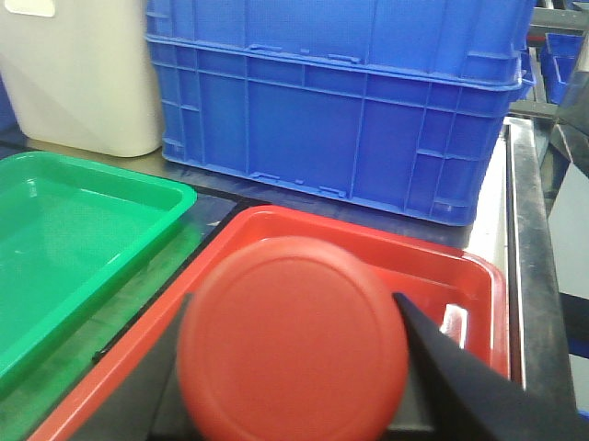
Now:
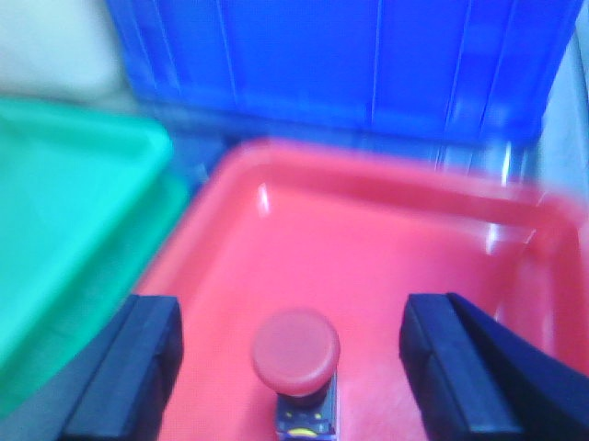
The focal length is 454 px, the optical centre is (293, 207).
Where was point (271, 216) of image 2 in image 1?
hidden
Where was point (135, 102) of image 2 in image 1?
[167, 169]
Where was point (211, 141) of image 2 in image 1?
[225, 202]
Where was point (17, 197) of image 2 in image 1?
[70, 227]
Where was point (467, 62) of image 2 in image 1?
[420, 165]
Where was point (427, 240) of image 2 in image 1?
[383, 285]
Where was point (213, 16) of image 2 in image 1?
[241, 114]
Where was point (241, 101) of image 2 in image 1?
[251, 176]
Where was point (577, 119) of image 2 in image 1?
[502, 216]
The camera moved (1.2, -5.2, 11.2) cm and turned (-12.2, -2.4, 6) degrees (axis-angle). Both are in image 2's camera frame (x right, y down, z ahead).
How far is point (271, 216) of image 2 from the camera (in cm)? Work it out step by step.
Match in image 1: hidden, so can't triangulate
Depth ≈ 35.4 cm
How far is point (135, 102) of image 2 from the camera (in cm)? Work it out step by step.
Match in image 1: (167, 169)
Lens distortion: small
Without the rotation = (167, 169) rotated by (12.2, 2.4, -6) degrees = (174, 83)
Parallax in x = 174 − 135 = 39 px
Pixels from centre = 174 − 293 = -119 px
Depth = (focal length × move right − pixels from centre × move ahead) / parallax = (454 × 1.2 − (-119) × 11.2) / 39 = (544.8 − (-1332.8)) / 39 = 1877.6 / 39 = 48.1 cm
